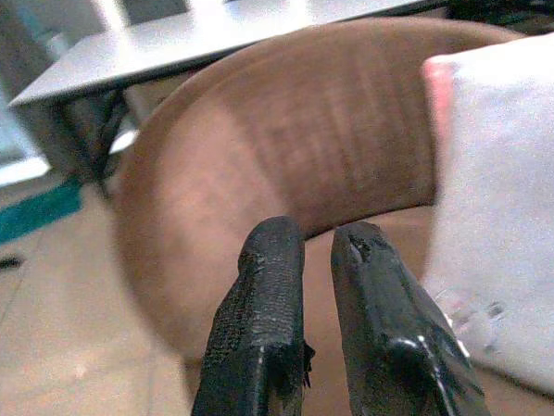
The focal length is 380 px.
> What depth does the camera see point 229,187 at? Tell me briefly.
614mm from the camera.
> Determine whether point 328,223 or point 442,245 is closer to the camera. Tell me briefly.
It's point 442,245.
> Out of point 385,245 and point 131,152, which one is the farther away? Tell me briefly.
Point 131,152, I'd say.
